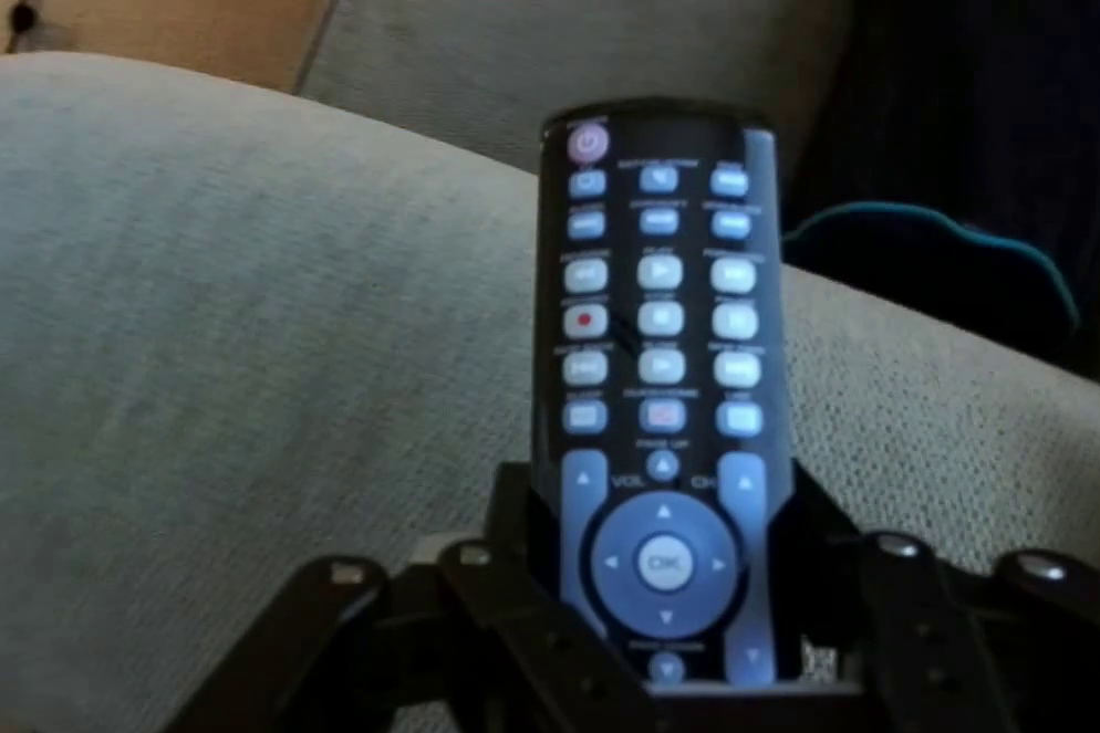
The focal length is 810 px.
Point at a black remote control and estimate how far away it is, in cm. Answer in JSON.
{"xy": [660, 423], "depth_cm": 14.5}
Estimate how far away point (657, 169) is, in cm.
15.5
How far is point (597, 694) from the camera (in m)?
0.09
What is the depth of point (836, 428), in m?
0.23
